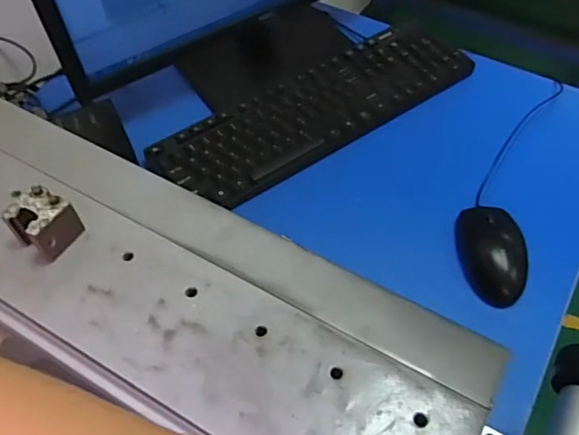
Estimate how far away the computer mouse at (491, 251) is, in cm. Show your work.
Opposite edges: (480, 205), (506, 308)
Actual size ≈ 11.1 cm
Size in pixels = √((506 - 480)² + (308 - 205)²) = 106 px
Focal length ≈ 550 px
Distance from the camera = focal length · actual size / size in pixels = 550 · 11.1 / 106 = 57.6 cm
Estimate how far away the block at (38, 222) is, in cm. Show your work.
Opposite edges: (12, 191), (69, 245)
Actual size ≈ 4.9 cm
Size in pixels = √((69 - 12)² + (245 - 191)²) = 79 px
Distance from the camera = focal length · actual size / size in pixels = 550 · 4.9 / 79 = 34.1 cm
